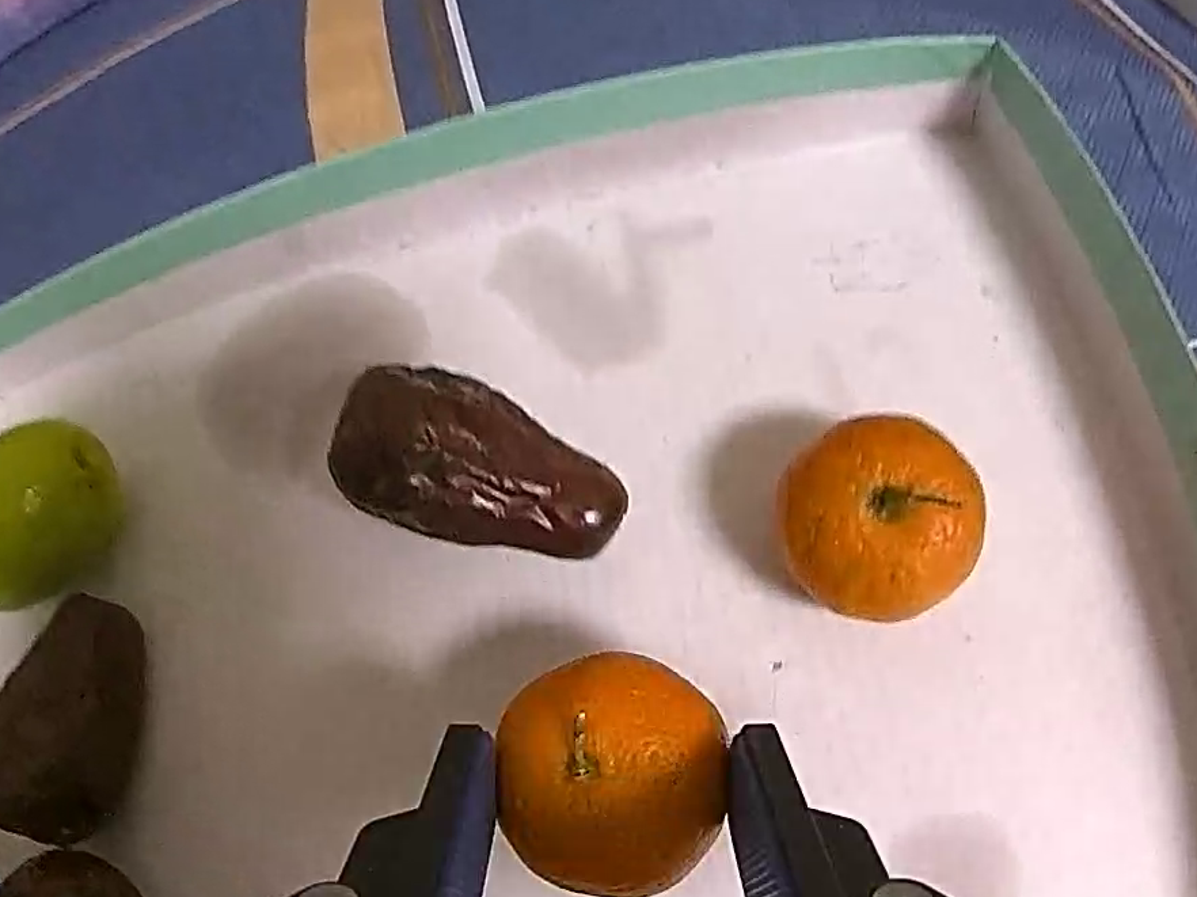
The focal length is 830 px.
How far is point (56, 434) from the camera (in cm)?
15.4
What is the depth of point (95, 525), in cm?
16.0
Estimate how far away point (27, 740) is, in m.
0.134
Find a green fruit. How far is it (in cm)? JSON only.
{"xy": [37, 505], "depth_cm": 14.9}
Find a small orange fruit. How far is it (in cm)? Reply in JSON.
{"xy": [610, 756], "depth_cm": 11.5}
